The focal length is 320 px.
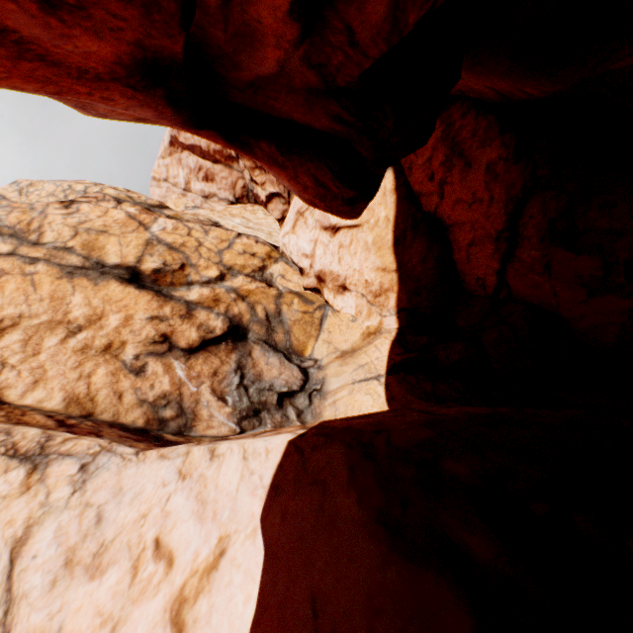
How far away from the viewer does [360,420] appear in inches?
220

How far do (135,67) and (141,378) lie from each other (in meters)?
12.3

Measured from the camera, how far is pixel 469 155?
420 inches

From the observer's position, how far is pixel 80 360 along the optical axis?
39.1ft

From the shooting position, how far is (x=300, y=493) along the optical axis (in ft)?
14.4

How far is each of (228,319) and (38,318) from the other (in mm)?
7192

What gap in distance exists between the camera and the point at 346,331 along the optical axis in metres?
15.2

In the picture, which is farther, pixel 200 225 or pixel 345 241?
pixel 200 225

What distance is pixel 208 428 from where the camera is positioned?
12.3m

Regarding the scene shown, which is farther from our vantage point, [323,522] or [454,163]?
[454,163]

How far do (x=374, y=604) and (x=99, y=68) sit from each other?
5.04 m

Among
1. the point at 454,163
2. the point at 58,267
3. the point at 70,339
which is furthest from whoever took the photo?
the point at 58,267

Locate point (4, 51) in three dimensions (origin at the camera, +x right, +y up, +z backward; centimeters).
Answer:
(-176, 149, -178)

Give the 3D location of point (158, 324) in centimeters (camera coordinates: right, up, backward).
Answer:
(-682, -36, -1368)

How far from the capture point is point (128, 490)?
706 cm

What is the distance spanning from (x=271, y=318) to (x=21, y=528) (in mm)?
10901

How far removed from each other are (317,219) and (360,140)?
36.1 feet

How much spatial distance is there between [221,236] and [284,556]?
15.9m

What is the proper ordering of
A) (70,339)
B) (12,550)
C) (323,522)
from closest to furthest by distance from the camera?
(323,522), (12,550), (70,339)

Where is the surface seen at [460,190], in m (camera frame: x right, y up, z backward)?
(5.20, 4.56, -11.44)

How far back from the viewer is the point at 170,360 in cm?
1317

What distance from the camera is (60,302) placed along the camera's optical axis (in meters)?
12.8
